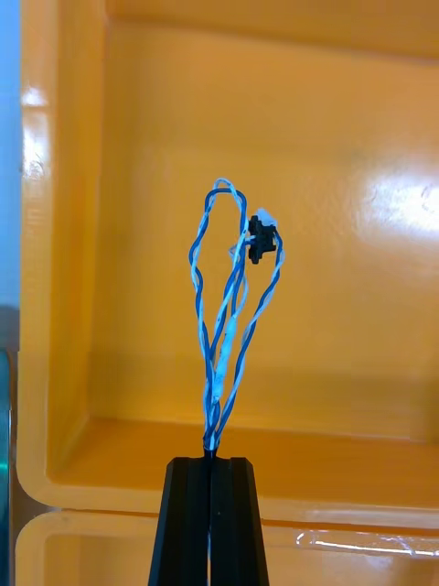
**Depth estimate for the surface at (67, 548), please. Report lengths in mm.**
252 mm

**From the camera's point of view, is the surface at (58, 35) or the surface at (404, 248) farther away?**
the surface at (404, 248)

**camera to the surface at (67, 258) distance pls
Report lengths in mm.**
199 mm

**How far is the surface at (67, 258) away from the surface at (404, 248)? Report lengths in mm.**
223 mm

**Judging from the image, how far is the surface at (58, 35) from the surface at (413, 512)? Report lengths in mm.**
321 mm

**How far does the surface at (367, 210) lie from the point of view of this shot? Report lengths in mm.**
247 mm

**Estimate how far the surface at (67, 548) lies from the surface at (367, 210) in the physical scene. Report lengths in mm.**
317 mm

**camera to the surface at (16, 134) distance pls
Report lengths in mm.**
228 mm

